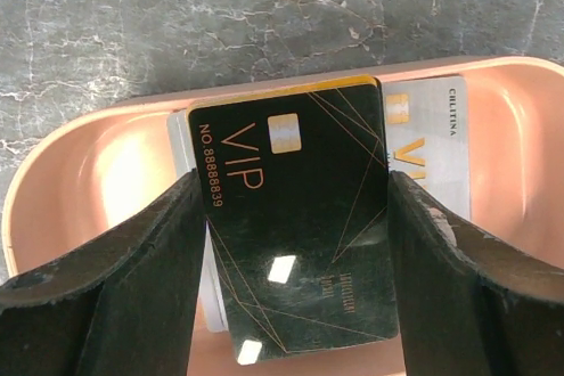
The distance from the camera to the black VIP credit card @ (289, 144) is 5.4 in.
